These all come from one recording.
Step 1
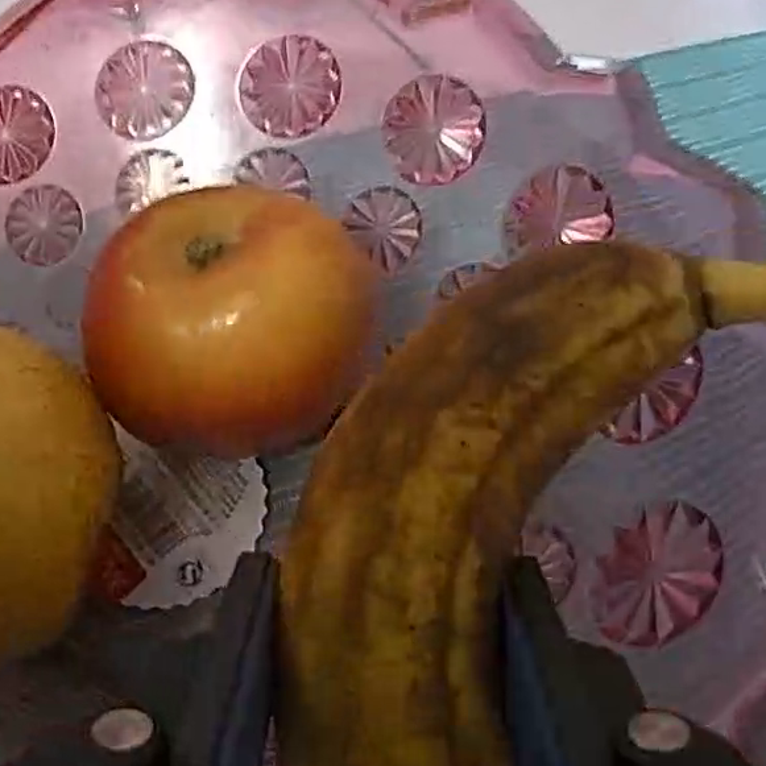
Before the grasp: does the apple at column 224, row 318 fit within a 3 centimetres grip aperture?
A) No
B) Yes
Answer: A)
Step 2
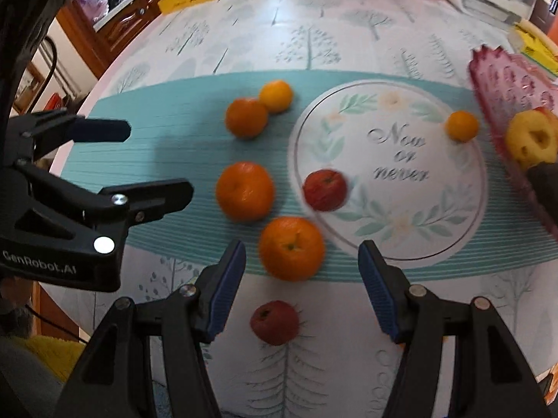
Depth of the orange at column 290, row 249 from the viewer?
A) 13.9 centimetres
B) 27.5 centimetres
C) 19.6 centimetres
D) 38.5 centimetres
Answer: A)
